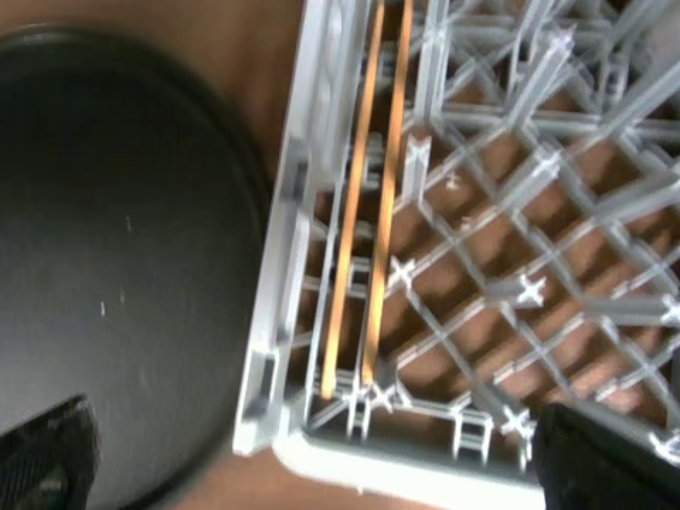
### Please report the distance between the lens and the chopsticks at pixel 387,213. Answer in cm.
27.6 cm

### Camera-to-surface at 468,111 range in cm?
28.6 cm

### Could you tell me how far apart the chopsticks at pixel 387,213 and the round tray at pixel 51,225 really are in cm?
24.4 cm

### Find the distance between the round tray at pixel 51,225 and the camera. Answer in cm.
32.5 cm

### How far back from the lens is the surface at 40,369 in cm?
31.4 cm

